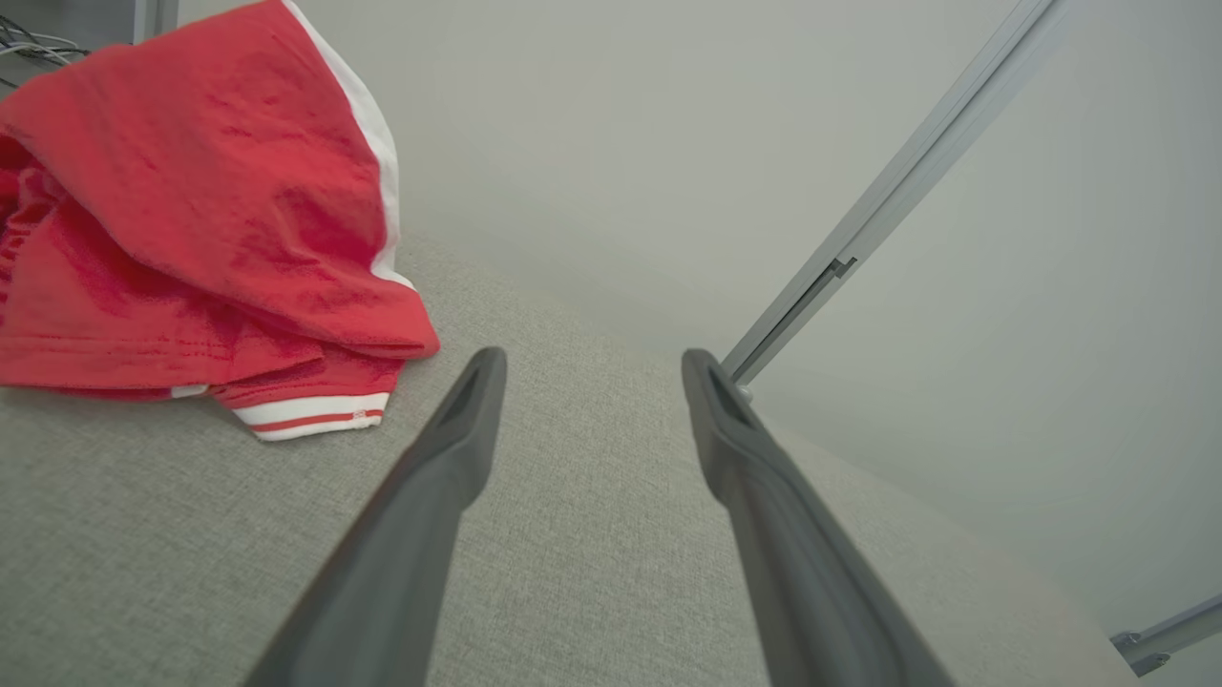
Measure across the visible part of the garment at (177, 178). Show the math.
True span ≈ 14.5 cm
Edges: (148, 42), (228, 407)
Span in the image = √((228 - 148)² + (407 - 42)²) = 374 px
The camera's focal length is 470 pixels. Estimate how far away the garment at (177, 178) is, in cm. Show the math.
Distance = focal length · true span / span in the image = 470 · 14.5 / 374 = 18.2 cm
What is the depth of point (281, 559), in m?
0.170
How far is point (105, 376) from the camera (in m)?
0.162
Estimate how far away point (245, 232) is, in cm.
17.4
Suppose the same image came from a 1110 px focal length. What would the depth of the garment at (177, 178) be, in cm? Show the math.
Distance = focal length · true span / span in the image = 1110 · 14.5 / 374 = 43.0 cm
